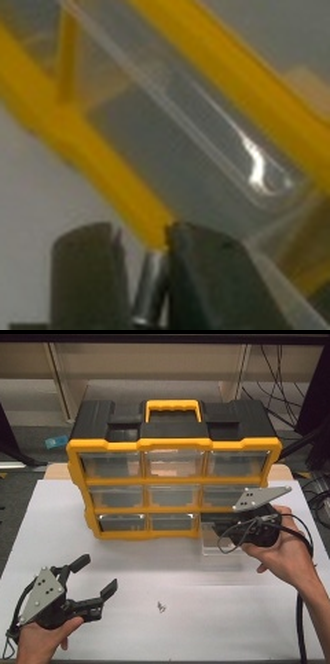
(1) camera distance: pixel (x=260, y=115) less than pixel (x=129, y=176)? (yes/no)
Solution: Yes
(2) Depth estimate for pixel (x=150, y=183), please. In millimetres, please.
Solution: Maybe 297 millimetres.
(3) If I'm looking through this camera, how far away is pixel (x=217, y=126), in millimetres?
Solution: Roughly 227 millimetres from the viewpoint.
(4) Work out how far pixel (x=52, y=146) is from the camera's viewpoint. In millimetres, please.
Solution: 320 millimetres.
(5) Looking at this photo, what's the depth of pixel (x=254, y=173), in millimetres?
Solution: It's about 220 millimetres away.
(6) how far apart pixel (x=254, y=173) and pixel (x=129, y=176)
In millimetres, please.
Solution: I'd say 92 millimetres.
